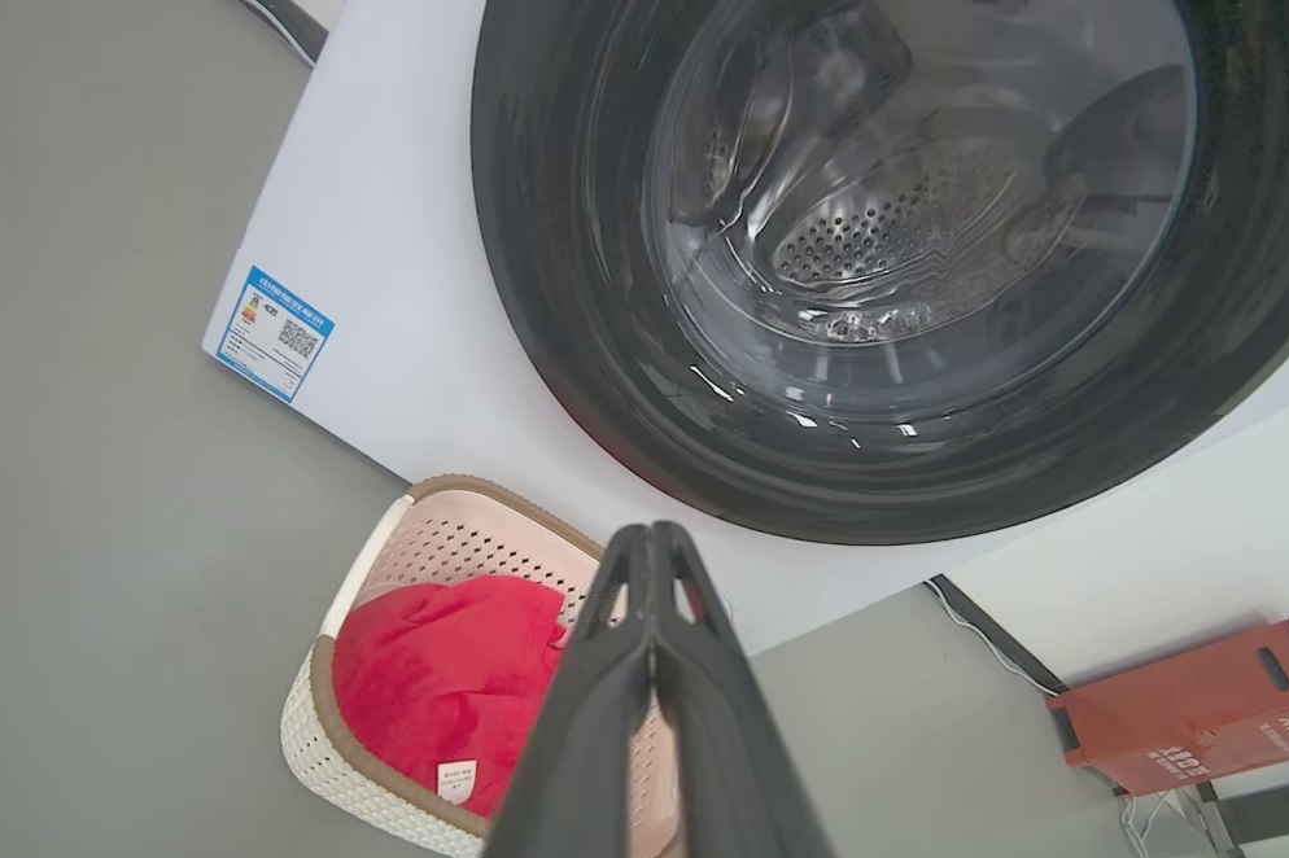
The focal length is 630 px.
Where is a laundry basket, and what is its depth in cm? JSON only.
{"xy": [457, 533], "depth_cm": 51.8}
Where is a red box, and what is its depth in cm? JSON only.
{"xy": [1223, 710], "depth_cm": 130.2}
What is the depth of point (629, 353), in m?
0.44
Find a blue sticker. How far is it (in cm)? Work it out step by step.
Pixel: (278, 328)
Opposite edges: (234, 312), (314, 361)
Span in pixels = √((314 − 234)² + (361 − 312)²) = 94 px
Real span ≈ 7.2 cm
Distance from the camera = focal length × real span ÷ span in pixels = 630 × 7.2 ÷ 94 = 48.3 cm
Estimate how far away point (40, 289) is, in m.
0.49
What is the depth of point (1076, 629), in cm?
142.9
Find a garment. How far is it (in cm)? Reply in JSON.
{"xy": [445, 652], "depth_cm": 45.5}
